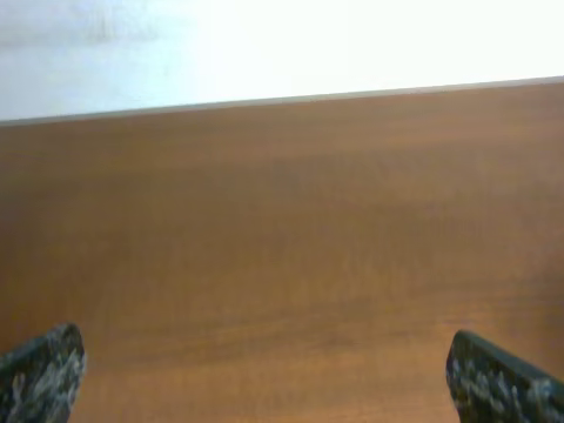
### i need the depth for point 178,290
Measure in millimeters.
Point 178,290 sits about 405 mm away.

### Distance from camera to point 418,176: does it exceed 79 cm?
No

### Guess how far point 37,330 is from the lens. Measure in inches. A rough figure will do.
It's about 15 in away.

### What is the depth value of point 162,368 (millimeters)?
Approximately 353 mm.

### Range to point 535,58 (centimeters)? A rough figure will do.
The depth is 64 cm.

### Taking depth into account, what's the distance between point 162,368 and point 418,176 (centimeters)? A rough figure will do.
Around 39 cm.

